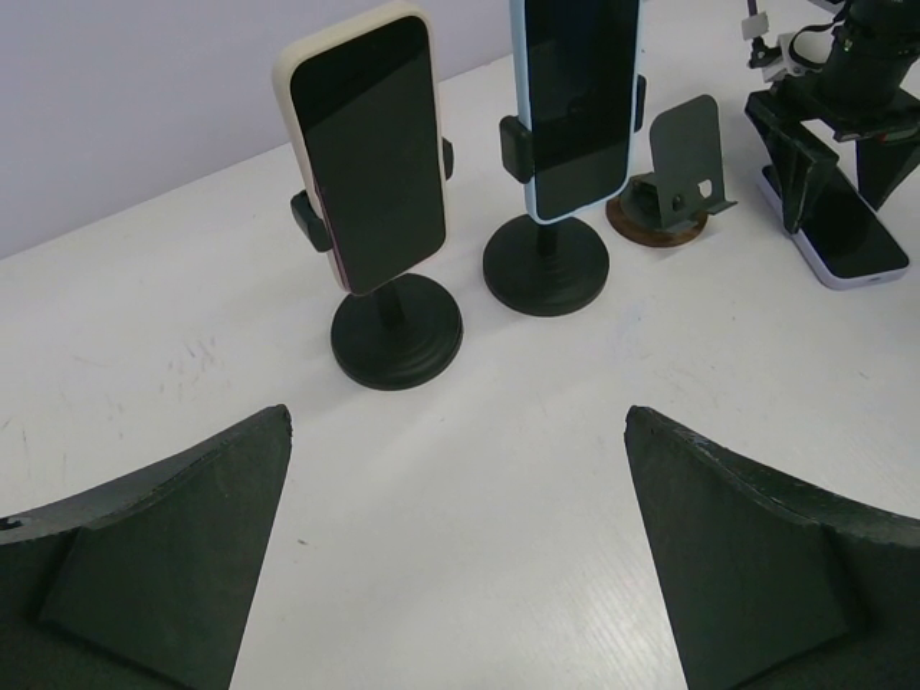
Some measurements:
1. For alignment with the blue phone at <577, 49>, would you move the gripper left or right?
Right, judging by the image.
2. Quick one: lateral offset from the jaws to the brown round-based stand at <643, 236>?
Should be 16.6 centimetres to the right.
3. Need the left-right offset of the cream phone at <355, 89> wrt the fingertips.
That's 4.5 centimetres to the left.
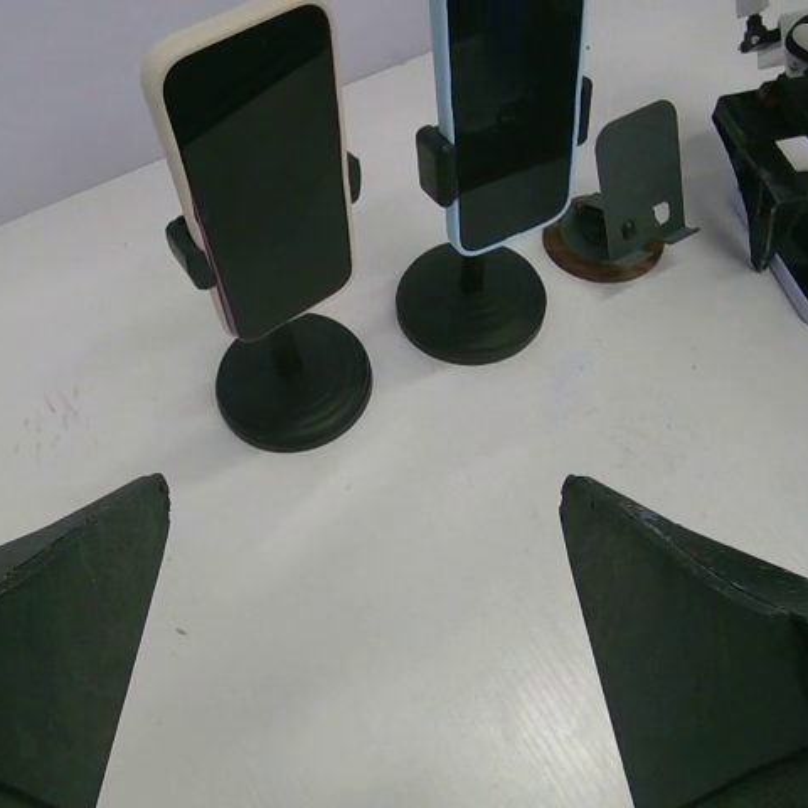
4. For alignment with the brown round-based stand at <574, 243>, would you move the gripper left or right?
Right, judging by the image.
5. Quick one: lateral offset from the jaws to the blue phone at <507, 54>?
Should be 6.3 centimetres to the right.
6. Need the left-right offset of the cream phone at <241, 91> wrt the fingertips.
That's 4.5 centimetres to the left.
